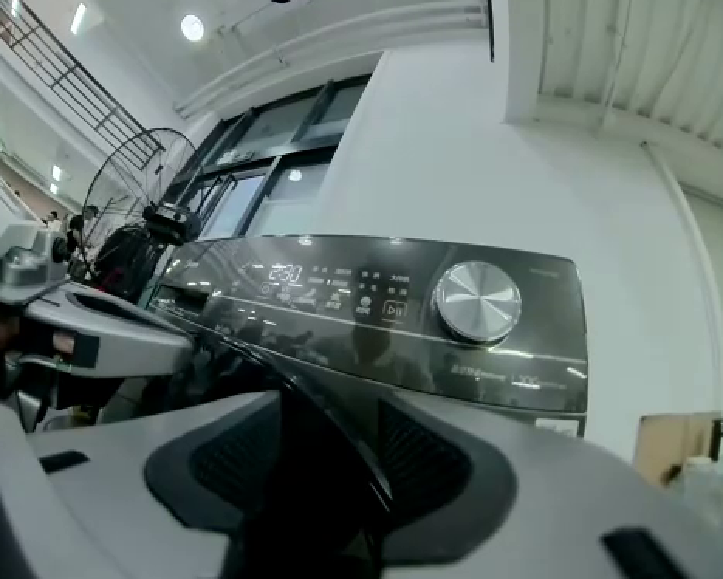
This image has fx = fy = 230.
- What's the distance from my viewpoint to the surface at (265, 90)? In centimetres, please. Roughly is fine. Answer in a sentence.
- The depth of the surface at (265, 90) is 308 centimetres.
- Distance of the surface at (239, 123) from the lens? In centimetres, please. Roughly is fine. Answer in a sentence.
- From the lens, the surface at (239, 123) is about 325 centimetres away.
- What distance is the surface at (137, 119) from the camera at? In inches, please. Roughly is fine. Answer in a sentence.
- From the lens, the surface at (137, 119) is about 107 inches away.
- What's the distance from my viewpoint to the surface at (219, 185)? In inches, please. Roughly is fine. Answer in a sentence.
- Relative to the camera, the surface at (219, 185) sits at a depth of 97 inches.
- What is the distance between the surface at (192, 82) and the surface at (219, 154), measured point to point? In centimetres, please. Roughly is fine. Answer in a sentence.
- The vector from the surface at (192, 82) to the surface at (219, 154) has a length of 228 centimetres.
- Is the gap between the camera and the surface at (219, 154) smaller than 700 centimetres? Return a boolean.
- True
